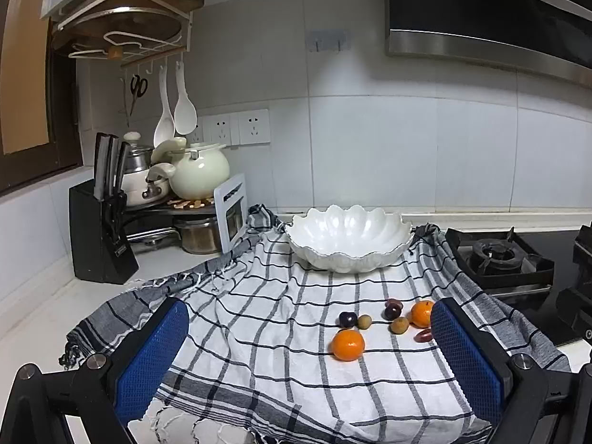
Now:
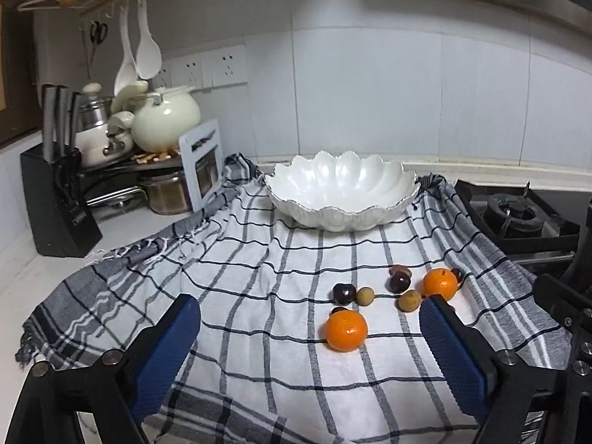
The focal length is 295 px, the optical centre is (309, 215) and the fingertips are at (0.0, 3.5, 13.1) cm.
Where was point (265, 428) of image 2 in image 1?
[284, 412]
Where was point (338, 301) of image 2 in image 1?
[343, 325]
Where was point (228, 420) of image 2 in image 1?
[256, 407]
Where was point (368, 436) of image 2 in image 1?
[363, 420]
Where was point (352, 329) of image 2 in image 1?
[352, 343]
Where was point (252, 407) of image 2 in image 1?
[275, 397]
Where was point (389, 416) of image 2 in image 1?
[379, 406]
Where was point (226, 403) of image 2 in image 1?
[255, 394]
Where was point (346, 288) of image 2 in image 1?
[350, 315]
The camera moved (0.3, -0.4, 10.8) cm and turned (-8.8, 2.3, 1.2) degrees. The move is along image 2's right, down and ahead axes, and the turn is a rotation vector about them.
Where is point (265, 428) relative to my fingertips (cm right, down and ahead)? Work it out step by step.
Match in image 1: (284, 412)
Lens distortion: large, but it has little effect on this depth
With the camera's turn undone = (284, 412) rotated by (8.8, -2.3, -1.2) degrees = (278, 353)
Shift in y = 353 − 428 = -75 px
Pixels from centre = 353 − 215 = 138 px
Depth = (focal length × move down − pixels from centre × move ahead) / shift = (295 × (-0.4) − 138 × 10.8) / (-75) = (-118 − 1490.4) / (-75) = -1608.4 / (-75) = 21.4 cm
Right of the camera ≈ -4.0 cm
Down from the camera ≈ 19.4 cm
Offset = (right, down, depth) − fingertips = (-4.0, 19.4, 21.4) − (0.0, 3.5, 13.1) = (-4.0, 15.9, 8.3) cm
Is that point where the fingertips would close? no
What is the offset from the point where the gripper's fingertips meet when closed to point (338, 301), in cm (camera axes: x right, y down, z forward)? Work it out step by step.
Match in image 1: (343, 325)
Lens distortion: too large to triangulate
Estimated depth ≈ 34.3 cm
Right of the camera ≈ 3.5 cm
Down from the camera ≈ 10.3 cm
Offset = (right, down, depth) − fingertips = (3.5, 10.3, 34.3) − (0.0, 3.5, 13.1) = (3.5, 6.8, 21.2) cm
Is that point where the fingertips would close? no
